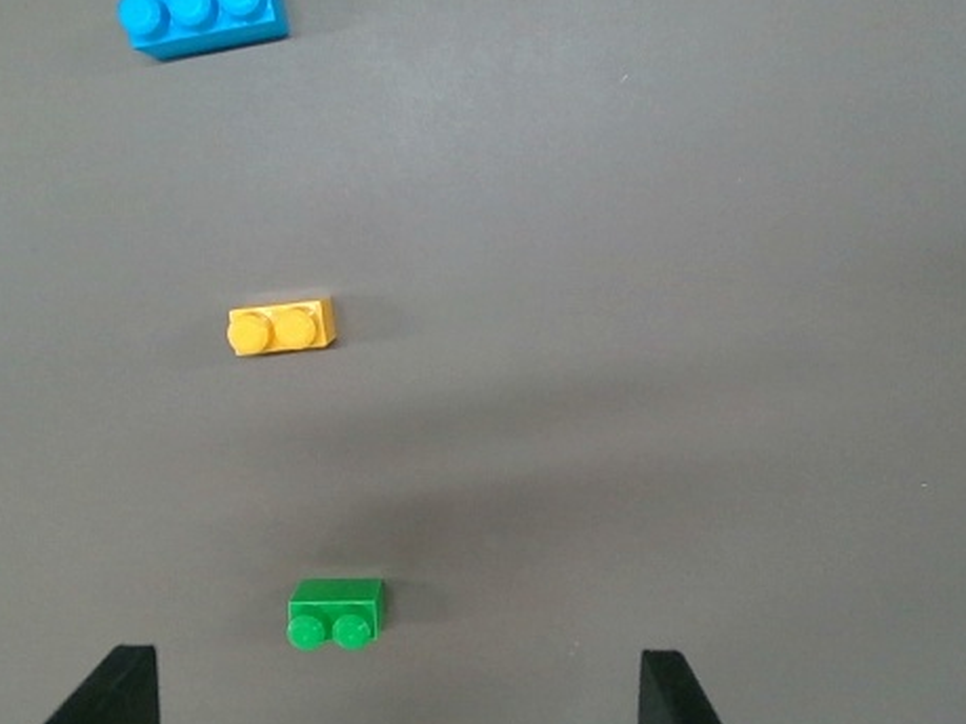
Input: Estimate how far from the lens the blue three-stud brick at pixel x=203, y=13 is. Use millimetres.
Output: 504 millimetres
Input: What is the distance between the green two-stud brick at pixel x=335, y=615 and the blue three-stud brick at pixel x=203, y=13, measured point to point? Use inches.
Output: 16.1 inches
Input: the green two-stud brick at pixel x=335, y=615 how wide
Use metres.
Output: 0.048 metres
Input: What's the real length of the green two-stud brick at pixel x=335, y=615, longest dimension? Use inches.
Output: 2.7 inches
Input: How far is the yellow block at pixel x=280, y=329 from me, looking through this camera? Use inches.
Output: 21.1 inches
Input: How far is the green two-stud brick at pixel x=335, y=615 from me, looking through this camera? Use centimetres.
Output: 57.6 centimetres
